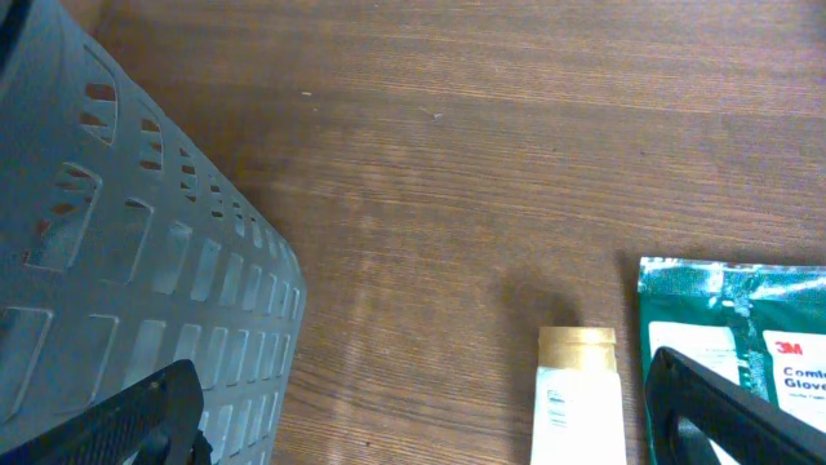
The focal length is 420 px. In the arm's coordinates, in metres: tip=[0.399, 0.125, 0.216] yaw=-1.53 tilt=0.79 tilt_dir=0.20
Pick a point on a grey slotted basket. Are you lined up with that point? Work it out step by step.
Grey slotted basket: at (118, 233)
Where the gripper would land if it went straight down: (461, 375)
Offset right in the image ≈ -0.095 m
Offset up in the image ≈ 0.043 m
Image right, in the arm's axes = (cos(yaw), sin(yaw)) = (cos(-1.53), sin(-1.53)) = (0.041, -0.999)
Image up, in the arm's axes = (-sin(yaw), cos(yaw)) = (0.999, 0.041)
Move = offset right * image right + offset up * image up = -0.095 * (0.041, -0.999) + 0.043 * (0.999, 0.041) = (0.039, 0.097) m
Target = tip + move = (0.399, 0.125) + (0.039, 0.097) = (0.438, 0.222) m
Length of the move = sqrt(0.039^2 + 0.097^2) = 0.105 m
Lined up (within 0.02 m)? 0.105 >= 0.02, so no
